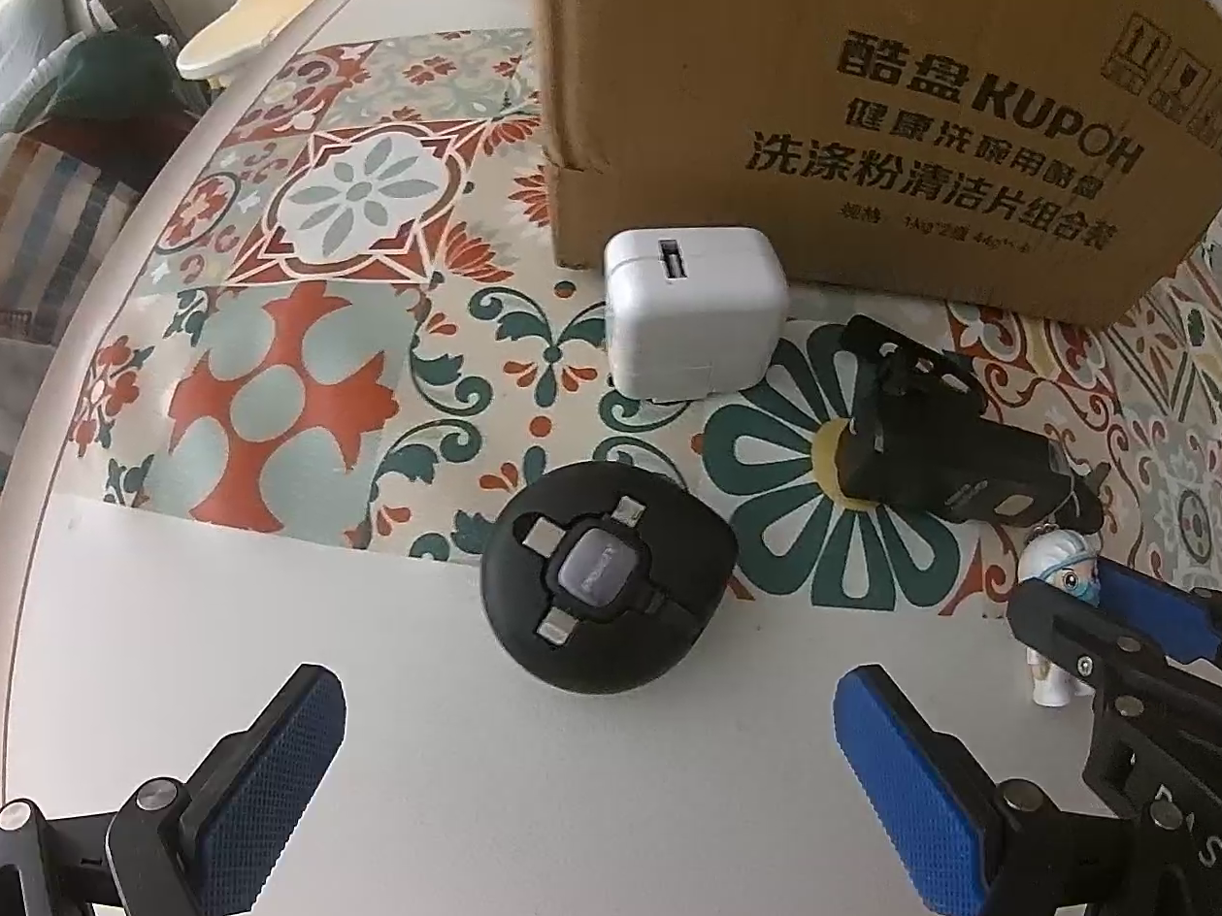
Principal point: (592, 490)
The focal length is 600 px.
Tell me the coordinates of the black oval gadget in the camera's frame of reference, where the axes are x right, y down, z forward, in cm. 0.4, 1.5, 12.9
